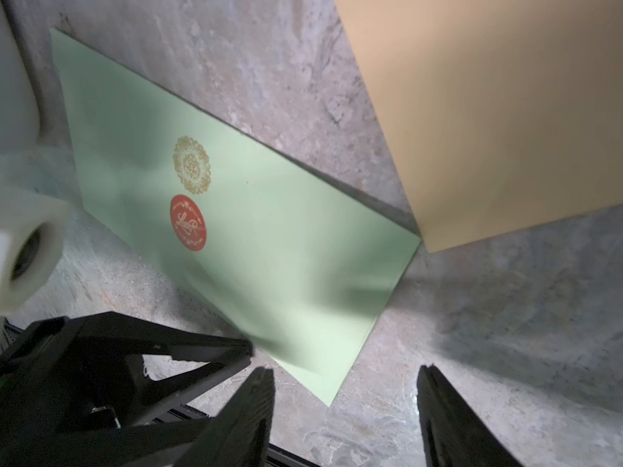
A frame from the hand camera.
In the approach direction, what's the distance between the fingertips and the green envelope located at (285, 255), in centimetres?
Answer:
4.2 centimetres
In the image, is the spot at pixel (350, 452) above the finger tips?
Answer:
no
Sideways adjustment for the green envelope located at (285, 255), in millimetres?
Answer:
left 27 millimetres
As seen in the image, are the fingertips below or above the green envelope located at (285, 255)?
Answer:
below
